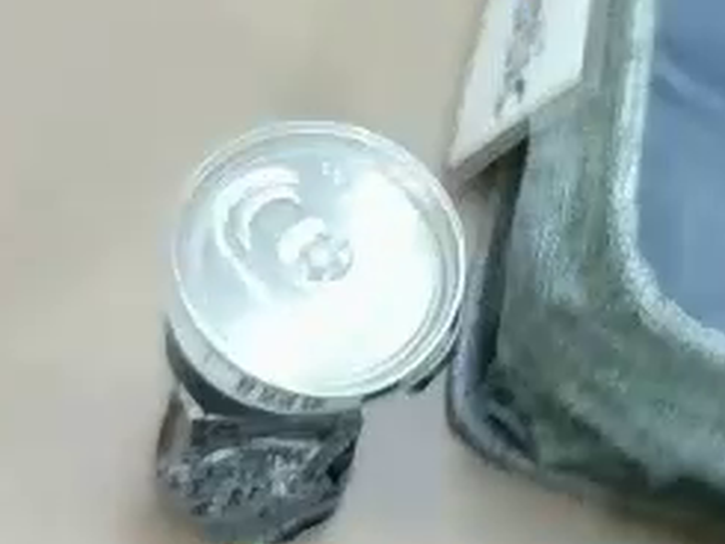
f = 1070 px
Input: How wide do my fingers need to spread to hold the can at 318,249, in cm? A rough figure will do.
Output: 5
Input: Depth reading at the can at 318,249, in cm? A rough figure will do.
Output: 19
